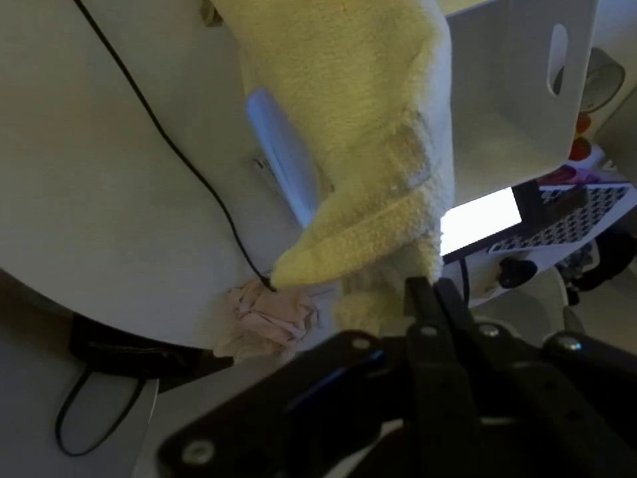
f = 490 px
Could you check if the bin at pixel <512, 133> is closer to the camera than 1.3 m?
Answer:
yes
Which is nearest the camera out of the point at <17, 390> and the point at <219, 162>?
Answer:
the point at <219, 162>
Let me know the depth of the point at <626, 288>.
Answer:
approximately 1.981 m
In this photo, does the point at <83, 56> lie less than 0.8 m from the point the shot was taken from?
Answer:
yes
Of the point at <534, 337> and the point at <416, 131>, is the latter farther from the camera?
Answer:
no
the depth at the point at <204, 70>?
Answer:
approximately 0.627 m
